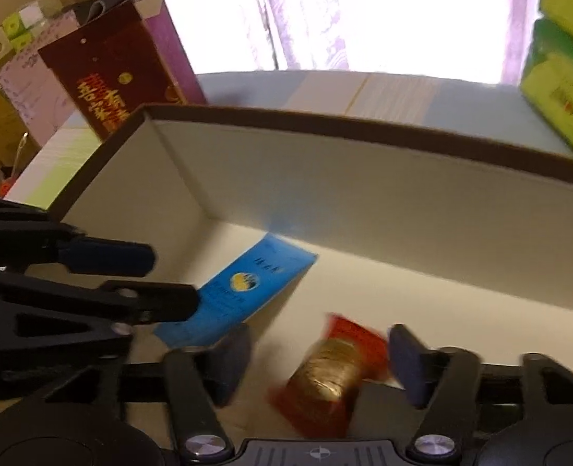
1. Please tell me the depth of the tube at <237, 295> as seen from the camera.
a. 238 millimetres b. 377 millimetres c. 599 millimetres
a.
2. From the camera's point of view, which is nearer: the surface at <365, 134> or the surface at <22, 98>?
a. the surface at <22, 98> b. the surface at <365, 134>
b.
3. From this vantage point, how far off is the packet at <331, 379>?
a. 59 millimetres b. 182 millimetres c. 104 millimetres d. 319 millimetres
b.
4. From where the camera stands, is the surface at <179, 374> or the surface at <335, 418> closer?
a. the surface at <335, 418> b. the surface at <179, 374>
b.
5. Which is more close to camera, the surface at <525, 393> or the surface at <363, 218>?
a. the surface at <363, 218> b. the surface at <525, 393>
b.
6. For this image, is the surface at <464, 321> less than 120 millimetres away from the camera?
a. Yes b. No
b.
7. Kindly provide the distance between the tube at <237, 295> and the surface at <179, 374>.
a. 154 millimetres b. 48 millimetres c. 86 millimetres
a.
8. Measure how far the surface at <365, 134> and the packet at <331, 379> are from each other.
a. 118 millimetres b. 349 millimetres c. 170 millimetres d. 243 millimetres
a.
